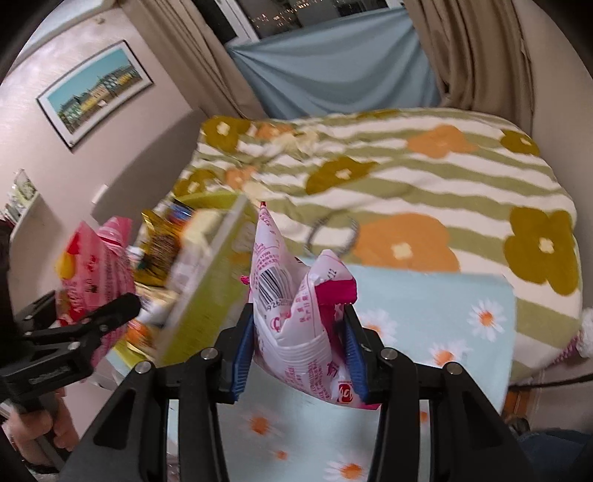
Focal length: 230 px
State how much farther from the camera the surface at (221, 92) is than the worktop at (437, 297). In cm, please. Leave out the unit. 92.8
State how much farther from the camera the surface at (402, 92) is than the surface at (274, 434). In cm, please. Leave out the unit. 77.9
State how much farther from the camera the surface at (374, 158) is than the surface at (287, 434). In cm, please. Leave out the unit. 52.7
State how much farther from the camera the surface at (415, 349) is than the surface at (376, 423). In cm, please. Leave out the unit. 3.4
